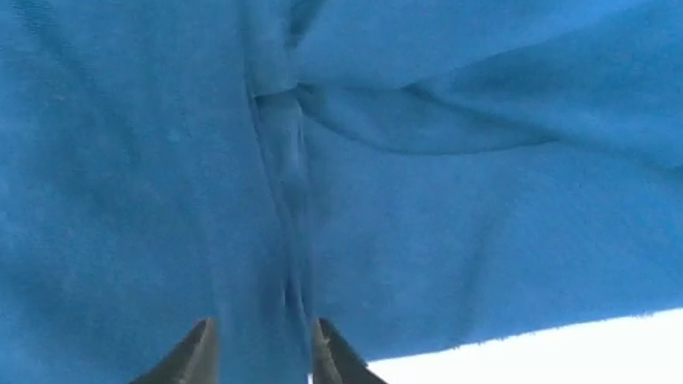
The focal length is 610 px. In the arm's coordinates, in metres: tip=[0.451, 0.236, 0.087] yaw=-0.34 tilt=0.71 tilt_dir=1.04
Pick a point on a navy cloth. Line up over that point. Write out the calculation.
Navy cloth: pixel (426, 110)
Where the gripper would land: (234, 277)
Gap right in the image ~ 0.063 m
Gap up in the image ~ 0.055 m
Image right, in the arm's axes = (cos(yaw), sin(yaw)) = (cos(-0.34), sin(-0.34)) = (0.943, -0.333)
Image up, in the arm's axes = (-sin(yaw), cos(yaw)) = (0.333, 0.943)
Move = gap right * image right + gap up * image up = 0.063 * (0.943, -0.333) + 0.055 * (0.333, 0.943) = (0.078, 0.031) m
New position = tip + move = (0.451, 0.236) + (0.078, 0.031) = (0.529, 0.267) m
Distance to move = sqrt(0.078**2 + 0.031**2) = 0.084 m
Lined up before moving (within 0.02 m)? 0.084 >= 0.02, so no
